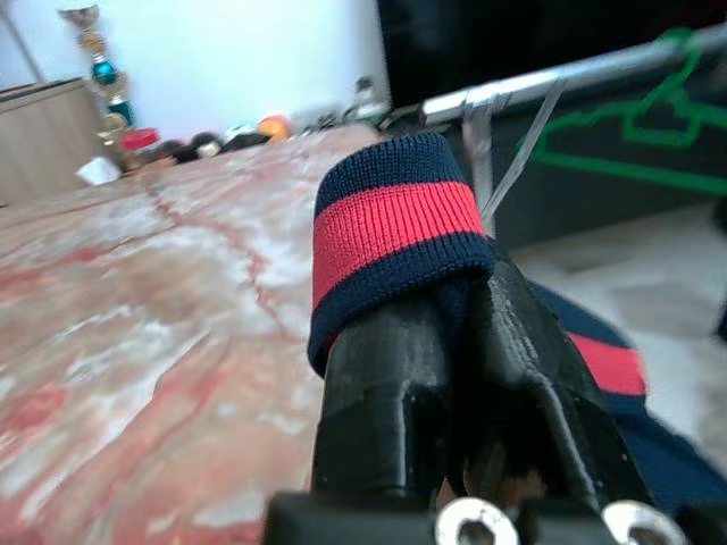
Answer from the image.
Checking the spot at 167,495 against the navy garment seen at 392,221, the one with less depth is the navy garment seen at 392,221.
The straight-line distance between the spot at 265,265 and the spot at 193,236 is 145 mm.
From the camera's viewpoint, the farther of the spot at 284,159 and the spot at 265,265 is the spot at 284,159.
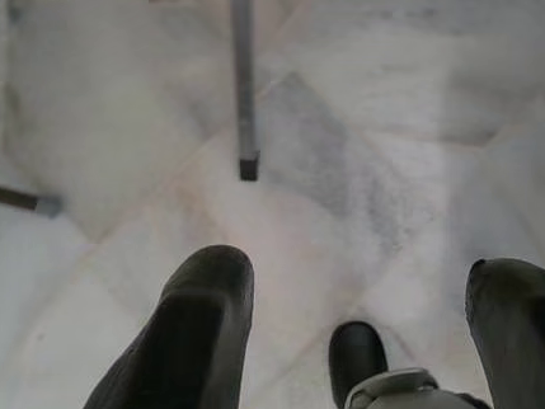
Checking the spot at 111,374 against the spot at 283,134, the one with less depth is the spot at 111,374.
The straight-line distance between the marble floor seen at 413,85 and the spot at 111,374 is 664 mm.
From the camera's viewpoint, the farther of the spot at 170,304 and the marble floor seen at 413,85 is the marble floor seen at 413,85.
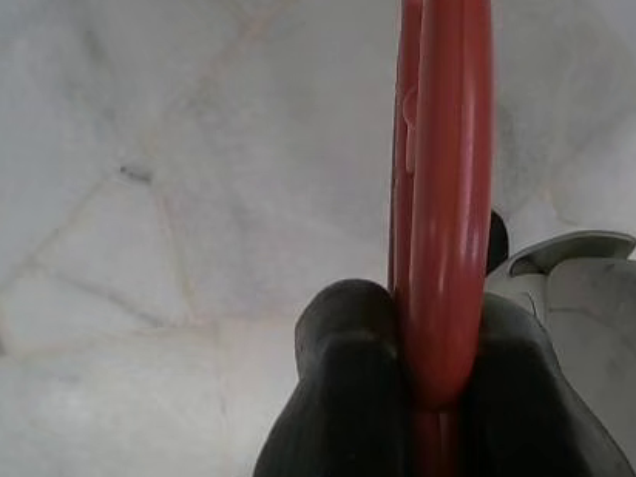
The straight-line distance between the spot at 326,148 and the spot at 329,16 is 129 mm.
